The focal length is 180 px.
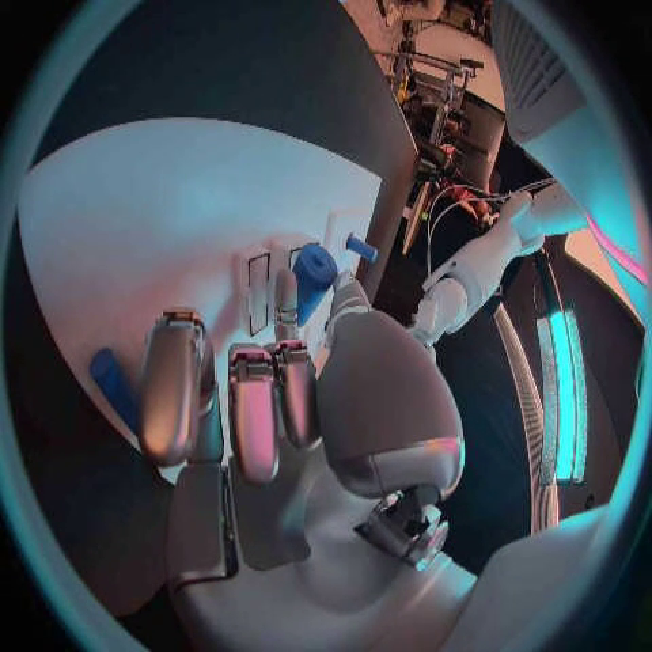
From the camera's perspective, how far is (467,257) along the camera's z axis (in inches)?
12.62

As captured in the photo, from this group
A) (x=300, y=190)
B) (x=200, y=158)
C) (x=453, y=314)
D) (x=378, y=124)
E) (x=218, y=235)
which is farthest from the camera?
(x=453, y=314)

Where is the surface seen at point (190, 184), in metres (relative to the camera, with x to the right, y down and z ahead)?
(-0.067, -0.057, 0.068)

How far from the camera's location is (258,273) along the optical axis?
0.411 feet

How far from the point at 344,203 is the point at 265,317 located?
14.9 cm

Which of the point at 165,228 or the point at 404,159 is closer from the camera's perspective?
the point at 165,228

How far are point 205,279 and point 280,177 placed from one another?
7.8 cm

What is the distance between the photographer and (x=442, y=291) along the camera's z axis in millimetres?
322

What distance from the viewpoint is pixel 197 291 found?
9.8cm

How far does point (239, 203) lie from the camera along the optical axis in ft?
0.324

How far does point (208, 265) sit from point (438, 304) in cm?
37.5

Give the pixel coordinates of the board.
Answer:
(150, 230)

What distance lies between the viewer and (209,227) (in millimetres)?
89

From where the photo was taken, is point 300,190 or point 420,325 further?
point 420,325

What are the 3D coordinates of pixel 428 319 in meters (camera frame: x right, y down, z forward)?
(0.207, -0.007, 0.324)

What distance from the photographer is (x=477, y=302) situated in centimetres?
30.9

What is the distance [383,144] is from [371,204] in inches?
3.41

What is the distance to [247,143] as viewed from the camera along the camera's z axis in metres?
0.083
